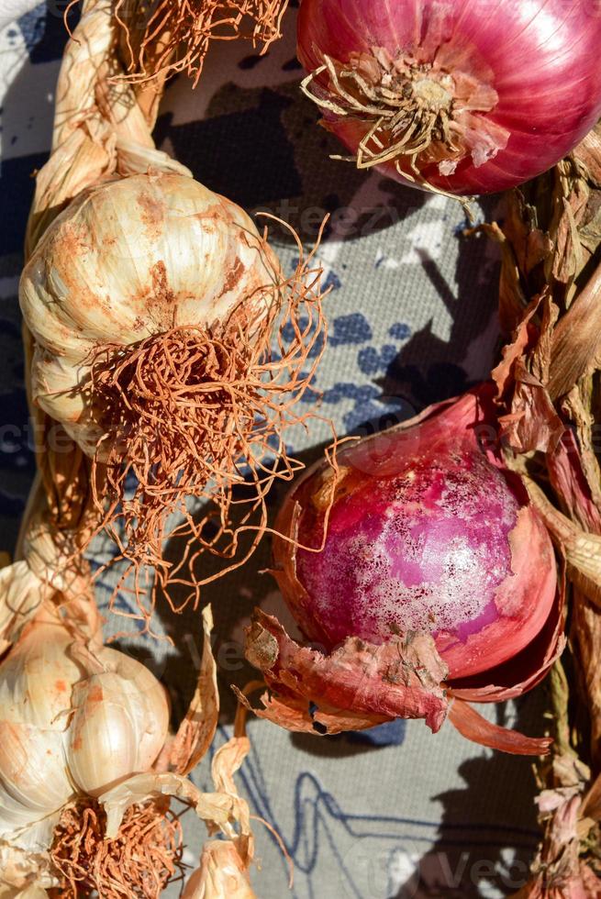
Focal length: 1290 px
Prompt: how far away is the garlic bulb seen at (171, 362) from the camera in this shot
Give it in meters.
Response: Around 0.276 meters.

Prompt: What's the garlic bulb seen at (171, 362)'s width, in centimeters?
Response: Around 6.5 centimeters.

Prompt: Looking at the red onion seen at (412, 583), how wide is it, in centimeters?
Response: Around 6.8 centimeters.

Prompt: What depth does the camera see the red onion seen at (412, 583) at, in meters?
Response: Around 0.277 meters.

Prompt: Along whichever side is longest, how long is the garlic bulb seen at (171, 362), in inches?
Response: Around 3.8 inches.

